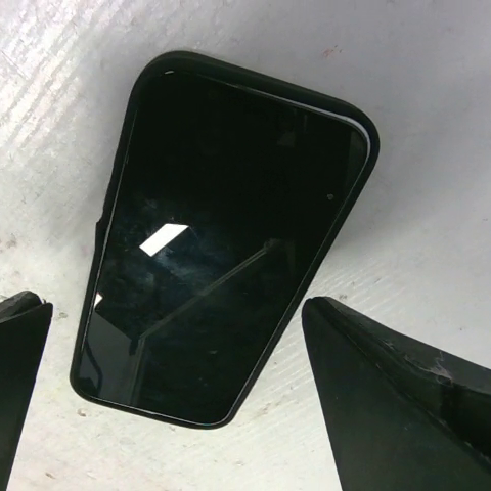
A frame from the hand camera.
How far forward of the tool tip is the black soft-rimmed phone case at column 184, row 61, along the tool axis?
Around 37 millimeters.
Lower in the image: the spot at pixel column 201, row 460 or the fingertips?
The spot at pixel column 201, row 460.
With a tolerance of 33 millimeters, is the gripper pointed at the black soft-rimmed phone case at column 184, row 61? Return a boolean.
False
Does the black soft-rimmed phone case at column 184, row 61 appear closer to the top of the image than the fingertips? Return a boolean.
True.
